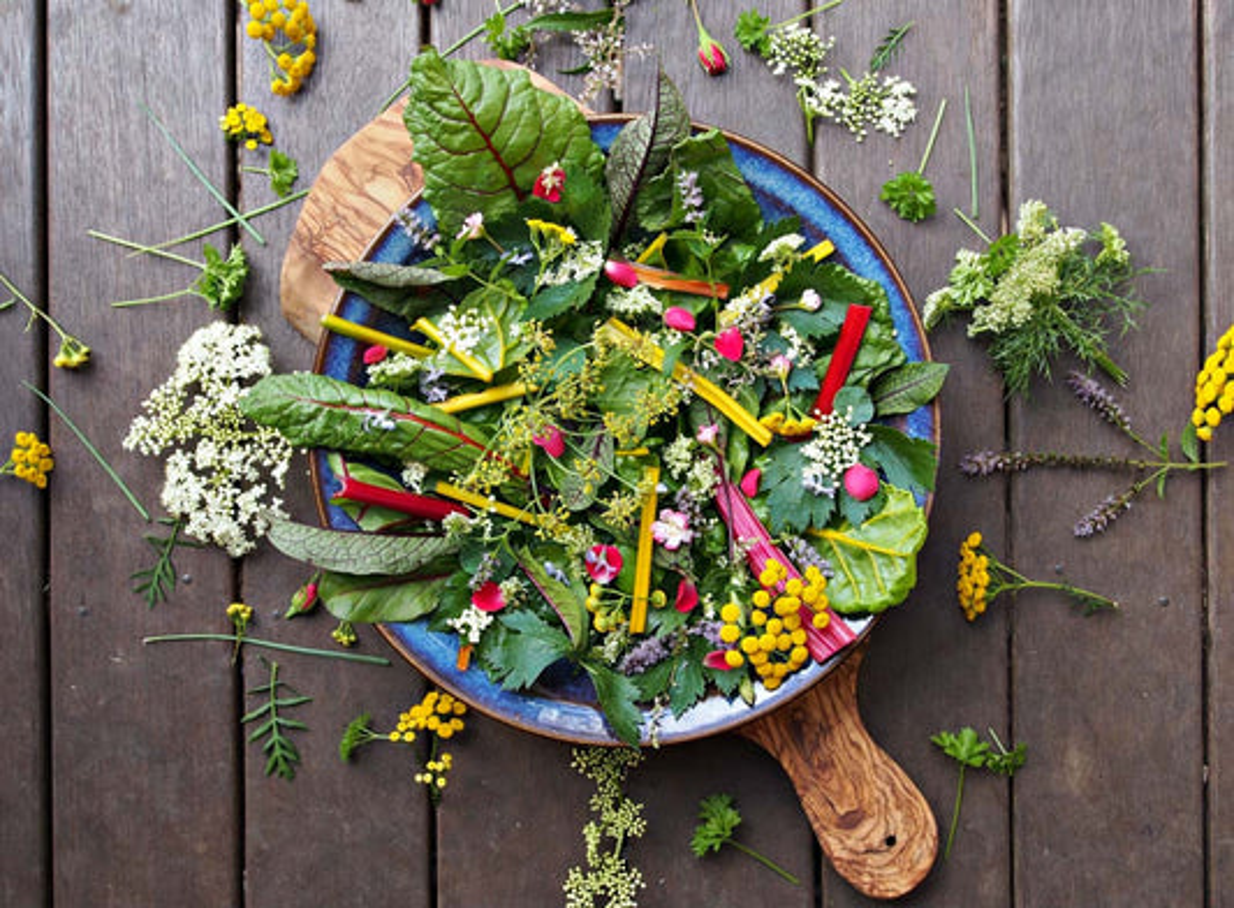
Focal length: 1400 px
### Distance from the herb stem at (269, 645) to the green herb sprig at (975, 760)? Use centimetres.
36.1

### Estimate how far from the lens the herb stem at (269, 645) is. Use centimetres.
71.3

### What's the distance from my viewpoint to the chard leaf at (357, 420)? Use centimetres.
61.7

### Estimate how far the blue ceramic bowl at (559, 682) lies from the chard leaf at (357, 420) in the physical scene. Use centimetres.
15.4

